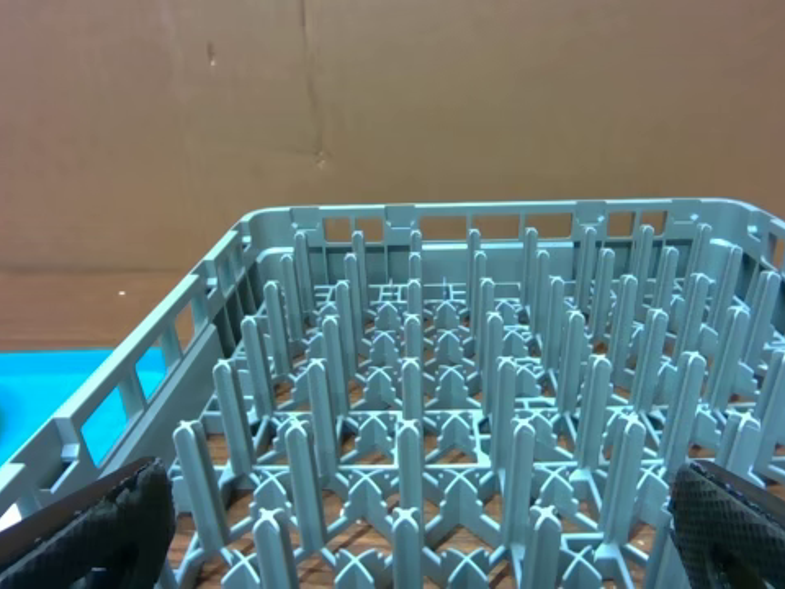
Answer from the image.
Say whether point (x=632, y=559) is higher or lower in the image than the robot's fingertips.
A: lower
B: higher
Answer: A
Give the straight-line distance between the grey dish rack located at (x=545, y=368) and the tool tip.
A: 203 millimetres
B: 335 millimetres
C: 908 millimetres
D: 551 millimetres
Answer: B
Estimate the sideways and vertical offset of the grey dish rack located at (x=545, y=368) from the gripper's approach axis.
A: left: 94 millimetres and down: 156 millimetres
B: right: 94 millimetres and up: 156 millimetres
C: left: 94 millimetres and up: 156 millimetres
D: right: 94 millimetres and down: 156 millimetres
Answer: D
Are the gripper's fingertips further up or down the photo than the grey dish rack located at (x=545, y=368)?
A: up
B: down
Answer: B
